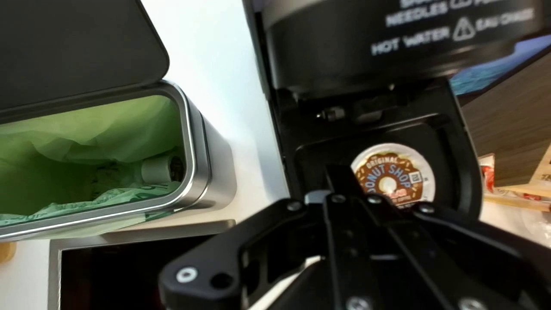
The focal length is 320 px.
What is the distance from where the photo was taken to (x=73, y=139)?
34.5 cm

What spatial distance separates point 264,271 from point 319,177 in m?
0.096

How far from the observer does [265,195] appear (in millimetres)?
490

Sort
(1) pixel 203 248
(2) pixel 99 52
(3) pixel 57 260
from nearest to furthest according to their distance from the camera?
(1) pixel 203 248 → (2) pixel 99 52 → (3) pixel 57 260

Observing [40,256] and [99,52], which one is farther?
[40,256]

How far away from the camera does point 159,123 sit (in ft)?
1.131

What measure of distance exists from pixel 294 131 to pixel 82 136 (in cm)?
26.4

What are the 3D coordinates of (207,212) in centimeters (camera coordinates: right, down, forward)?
(-10.9, 8.7, 48.9)

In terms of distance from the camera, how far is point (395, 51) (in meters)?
0.097

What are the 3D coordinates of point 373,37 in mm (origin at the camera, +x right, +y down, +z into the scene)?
(30, -37, 98)

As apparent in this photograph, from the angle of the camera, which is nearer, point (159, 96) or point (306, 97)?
point (306, 97)

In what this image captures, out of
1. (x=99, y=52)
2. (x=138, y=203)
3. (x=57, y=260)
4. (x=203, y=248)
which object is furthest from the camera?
(x=57, y=260)

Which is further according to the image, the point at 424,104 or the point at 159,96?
the point at 159,96

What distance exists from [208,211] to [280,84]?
0.384 meters

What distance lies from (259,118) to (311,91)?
15.38 inches

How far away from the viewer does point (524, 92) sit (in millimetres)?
323

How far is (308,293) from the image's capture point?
0.083m

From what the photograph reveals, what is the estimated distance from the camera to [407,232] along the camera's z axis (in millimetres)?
100

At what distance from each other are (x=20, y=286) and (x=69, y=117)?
1.114 feet

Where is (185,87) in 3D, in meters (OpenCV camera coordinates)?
(-0.154, -0.115, 0.525)

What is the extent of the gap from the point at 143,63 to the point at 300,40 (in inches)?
7.69

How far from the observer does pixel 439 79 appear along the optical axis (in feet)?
0.650

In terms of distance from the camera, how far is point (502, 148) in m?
0.348
